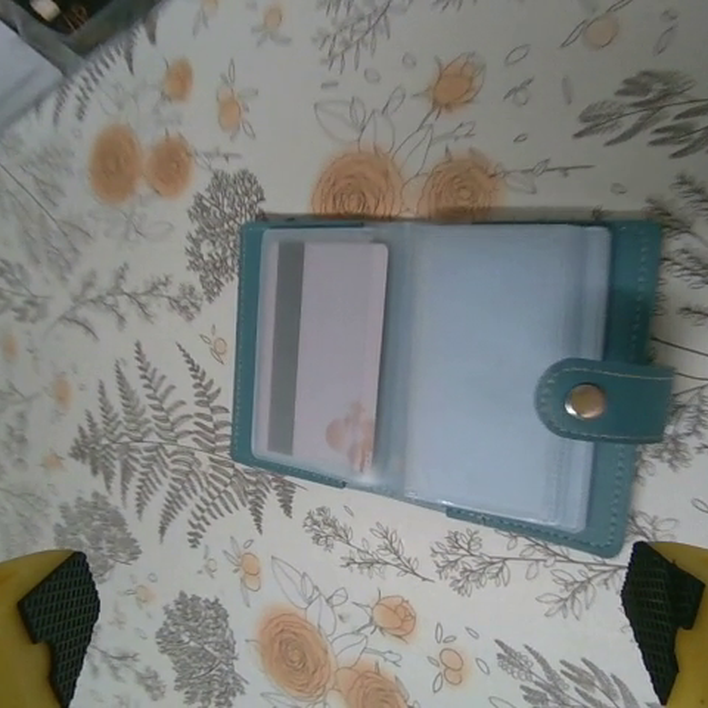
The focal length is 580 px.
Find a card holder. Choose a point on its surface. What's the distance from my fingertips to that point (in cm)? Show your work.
Where the fingertips would meet: at (359, 573), depth ≈ 9.3 cm
Card holder: at (457, 369), depth ≈ 19.5 cm
Ahead = object depth − fingertip depth = 19.5 − 9.3 = 10.2 cm
Right of the fingertips ≈ 3.4 cm
Down from the fingertips ≈ -3.0 cm
Total distance = √(ahead² + right² + down²) = √(10.2² + 3.4² + (-3.0)²) = 11.2 cm
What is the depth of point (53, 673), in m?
0.082
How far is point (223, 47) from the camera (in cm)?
25.2
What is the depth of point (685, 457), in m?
0.171
